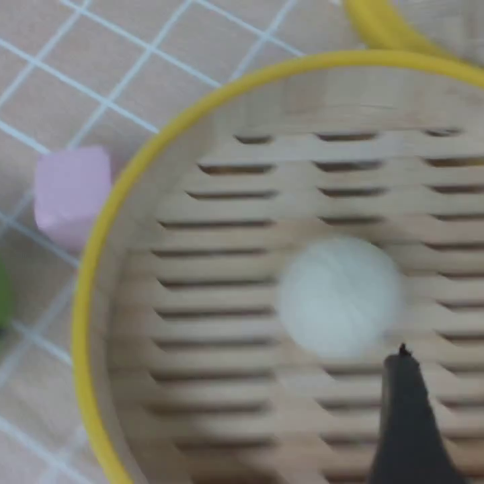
Which half of the frame is the better place to drop a tool that must not touch the part of the basket at (99, 269), left or right? right
With x increasing rightward, is the step dx from the bun to the image centre positive? no
If this photo were cut into a left photo and a right photo, which one, left or right, would the basket at (99, 269) mostly fit into? left
